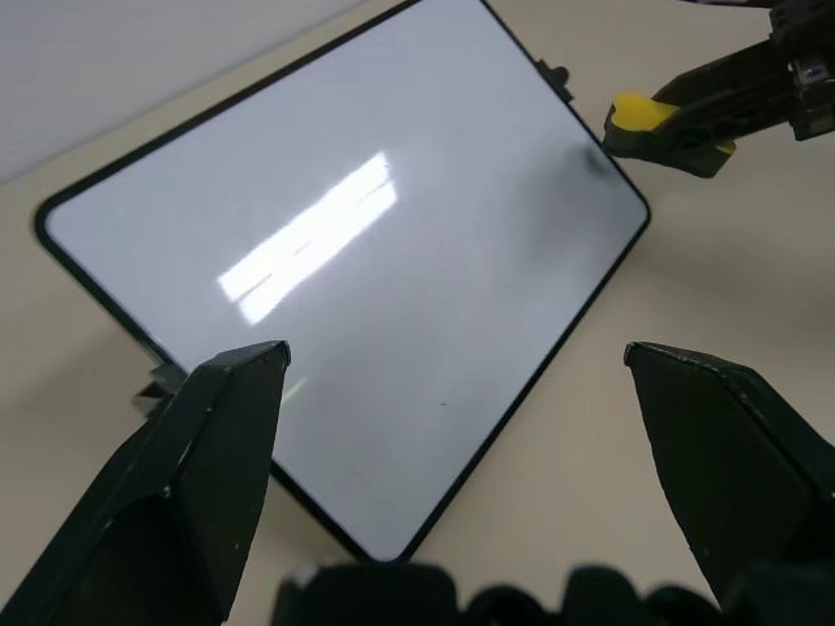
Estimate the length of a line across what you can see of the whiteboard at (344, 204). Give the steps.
True size ≈ 19.5 cm
Edges: (236, 96), (528, 386)
Size in pixels = √((528 − 236)² + (386 − 96)²) = 412 px
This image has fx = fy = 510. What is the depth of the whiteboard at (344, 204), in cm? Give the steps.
Depth = focal length × true size ÷ size in pixels = 510 × 19.5 ÷ 412 = 24.1 cm
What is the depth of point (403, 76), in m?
0.274
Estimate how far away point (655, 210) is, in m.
0.351
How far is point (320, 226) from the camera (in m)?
0.233
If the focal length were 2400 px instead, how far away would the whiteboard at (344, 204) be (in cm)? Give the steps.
Depth = focal length × true size ÷ size in pixels = 2400 × 19.5 ÷ 412 = 113.6 cm
